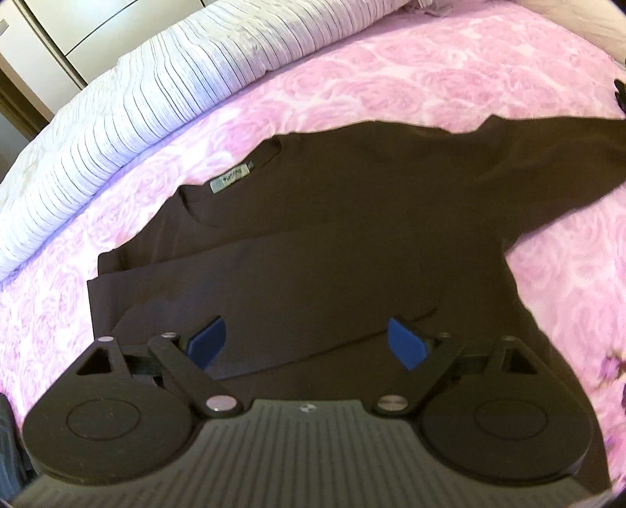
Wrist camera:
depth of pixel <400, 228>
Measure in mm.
273 millimeters
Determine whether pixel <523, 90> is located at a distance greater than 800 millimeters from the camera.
No
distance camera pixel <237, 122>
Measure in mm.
437 millimeters
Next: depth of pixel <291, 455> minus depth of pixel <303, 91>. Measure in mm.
-385 millimeters
